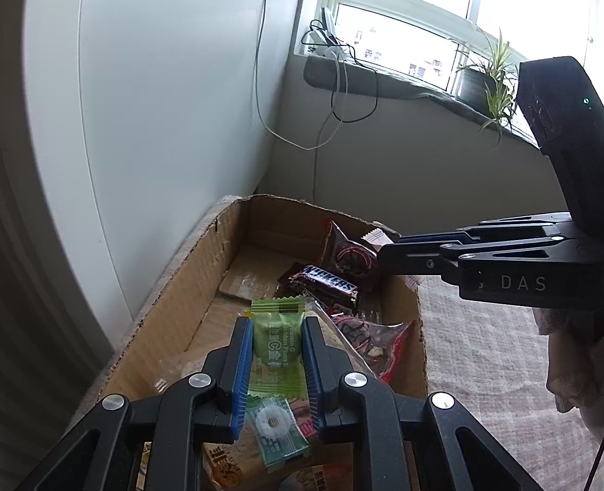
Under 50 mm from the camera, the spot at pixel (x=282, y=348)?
no
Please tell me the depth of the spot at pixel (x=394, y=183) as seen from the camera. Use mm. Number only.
732
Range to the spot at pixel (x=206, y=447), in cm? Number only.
11.5
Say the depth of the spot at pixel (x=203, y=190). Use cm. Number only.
34.1
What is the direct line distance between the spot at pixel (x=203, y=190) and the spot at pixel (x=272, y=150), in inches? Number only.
17.3
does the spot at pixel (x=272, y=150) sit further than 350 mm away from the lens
yes
